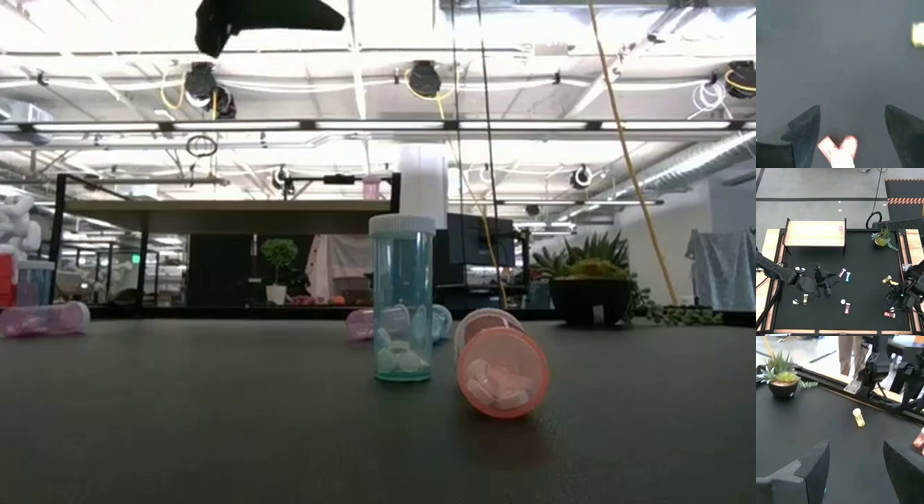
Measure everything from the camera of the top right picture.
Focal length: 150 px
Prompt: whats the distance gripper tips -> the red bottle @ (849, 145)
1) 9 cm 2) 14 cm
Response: 2

